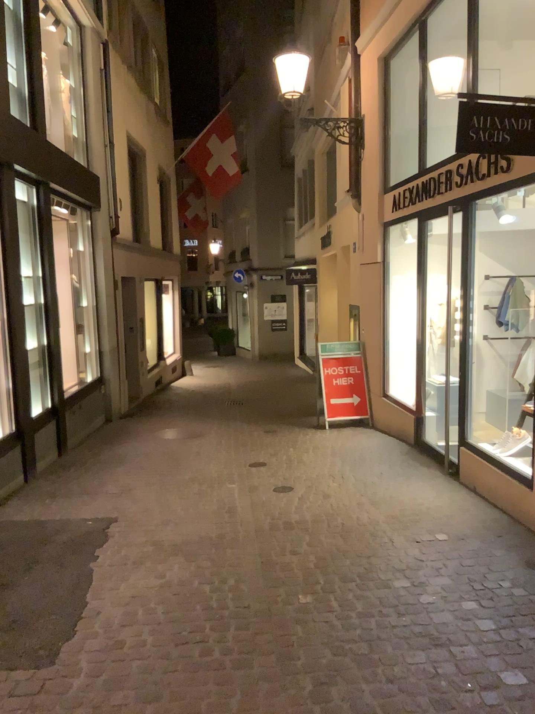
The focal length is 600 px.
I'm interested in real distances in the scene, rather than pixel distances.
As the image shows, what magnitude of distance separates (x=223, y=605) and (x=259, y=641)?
0.41m

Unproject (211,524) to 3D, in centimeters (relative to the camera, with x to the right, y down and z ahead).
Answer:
(-41, 131, 444)

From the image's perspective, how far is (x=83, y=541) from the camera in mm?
4160

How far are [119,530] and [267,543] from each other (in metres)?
1.11

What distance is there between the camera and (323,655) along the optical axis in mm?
2729

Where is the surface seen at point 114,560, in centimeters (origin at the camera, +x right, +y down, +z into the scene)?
(-97, 135, 381)

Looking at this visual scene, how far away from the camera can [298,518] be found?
4.53 meters

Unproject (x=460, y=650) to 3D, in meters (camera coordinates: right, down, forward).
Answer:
(0.89, 1.37, 2.72)

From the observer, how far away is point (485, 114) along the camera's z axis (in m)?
3.50

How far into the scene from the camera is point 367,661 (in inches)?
105

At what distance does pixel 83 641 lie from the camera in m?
2.88

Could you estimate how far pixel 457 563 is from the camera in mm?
3625

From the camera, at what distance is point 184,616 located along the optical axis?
3.10 meters

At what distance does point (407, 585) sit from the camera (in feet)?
11.0
